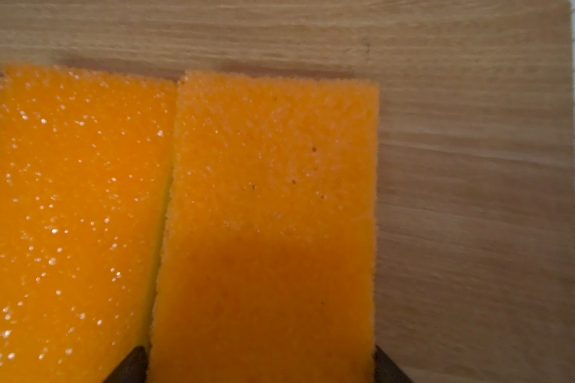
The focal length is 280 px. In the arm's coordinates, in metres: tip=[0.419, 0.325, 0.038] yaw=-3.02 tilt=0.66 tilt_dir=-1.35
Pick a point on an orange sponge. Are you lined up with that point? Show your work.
Orange sponge: at (262, 367)
Spot straight below the gripper: (247, 360)
Offset right in the image ≈ 0.005 m
Offset up in the image ≈ 0.001 m
Image right, in the arm's axes = (cos(yaw), sin(yaw)) = (cos(-3.02), sin(-3.02)) = (-0.993, -0.121)
Image up, in the arm's axes = (-sin(yaw), cos(yaw)) = (0.121, -0.993)
Move = offset right × image right + offset up × image up = 0.005 × (-0.993, -0.121) + 0.001 × (0.121, -0.993) = (-0.005, -0.002) m
New position = tip + move = (0.419, 0.325) + (-0.005, -0.002) = (0.414, 0.323) m
Distance to move = √((-0.005)² + (-0.002)²) = 0.005 m
Lined up (within 0.02 m)? 0.005 < 0.02, so yes
